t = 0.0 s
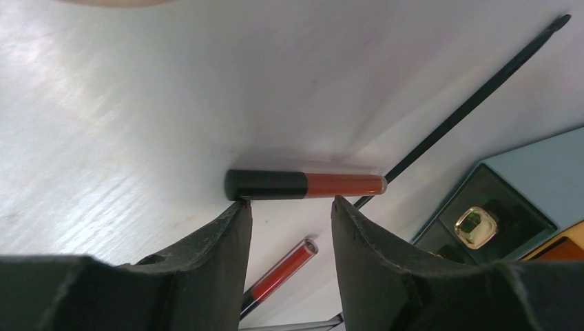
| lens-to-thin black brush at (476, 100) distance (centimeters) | 17.3 |
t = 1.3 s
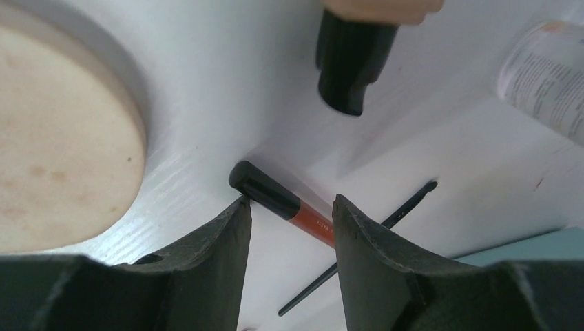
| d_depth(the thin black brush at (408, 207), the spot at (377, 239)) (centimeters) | 11.2 |
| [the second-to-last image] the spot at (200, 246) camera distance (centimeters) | 8.3 |
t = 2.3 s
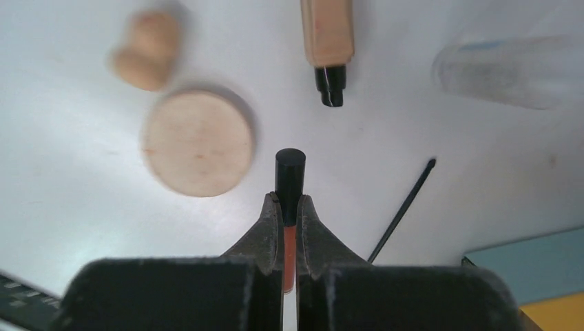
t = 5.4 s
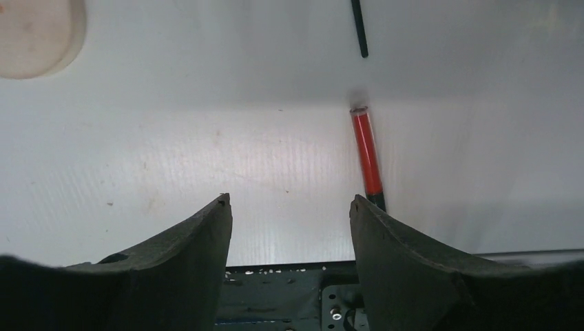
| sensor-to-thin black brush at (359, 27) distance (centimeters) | 18.6 |
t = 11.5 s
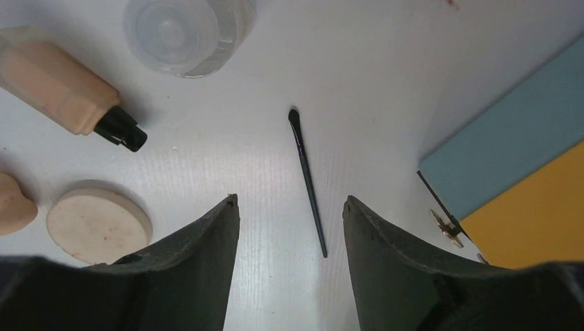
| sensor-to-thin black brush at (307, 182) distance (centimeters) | 26.3 |
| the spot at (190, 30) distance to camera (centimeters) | 9.9 |
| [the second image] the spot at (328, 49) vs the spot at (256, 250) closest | spot at (328, 49) |
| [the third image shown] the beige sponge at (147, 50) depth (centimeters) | 19.5 |
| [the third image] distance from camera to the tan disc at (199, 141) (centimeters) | 24.7 |
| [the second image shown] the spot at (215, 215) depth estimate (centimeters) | 15.1 |
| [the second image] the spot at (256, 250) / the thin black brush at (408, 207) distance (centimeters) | 10.5 |
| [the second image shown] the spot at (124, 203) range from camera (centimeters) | 11.6 |
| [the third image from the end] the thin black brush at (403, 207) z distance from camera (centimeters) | 29.1 |
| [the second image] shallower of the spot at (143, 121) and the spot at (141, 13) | spot at (141, 13) |
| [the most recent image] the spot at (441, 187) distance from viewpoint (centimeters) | 22.0 |
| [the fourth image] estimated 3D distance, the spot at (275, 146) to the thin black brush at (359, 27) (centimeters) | 9.7 |
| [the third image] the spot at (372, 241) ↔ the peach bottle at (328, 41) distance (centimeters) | 19.8 |
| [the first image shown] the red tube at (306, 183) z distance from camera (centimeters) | 14.9 |
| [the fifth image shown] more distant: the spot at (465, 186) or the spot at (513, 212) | spot at (465, 186) |
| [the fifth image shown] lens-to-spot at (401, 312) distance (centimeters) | 7.1 |
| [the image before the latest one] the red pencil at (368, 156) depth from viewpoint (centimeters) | 21.5 |
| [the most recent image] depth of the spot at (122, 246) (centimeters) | 28.0 |
